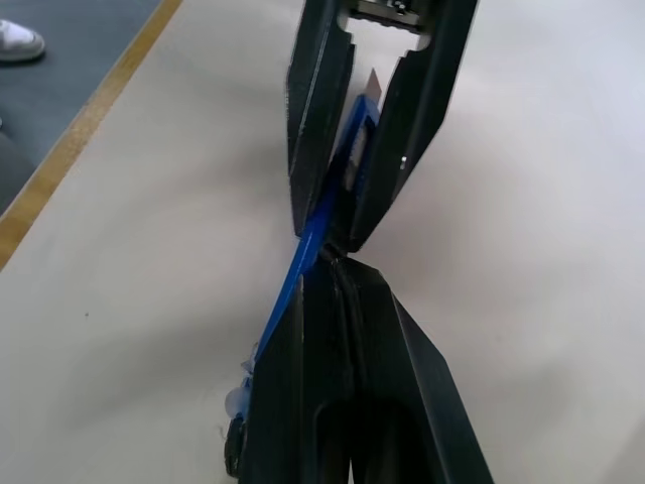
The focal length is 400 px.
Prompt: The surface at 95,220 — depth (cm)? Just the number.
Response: 10.9

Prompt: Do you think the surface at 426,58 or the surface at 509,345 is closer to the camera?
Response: surface at 426,58

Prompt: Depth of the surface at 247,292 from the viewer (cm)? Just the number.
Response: 10.8

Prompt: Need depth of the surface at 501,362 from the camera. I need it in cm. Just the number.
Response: 11.0

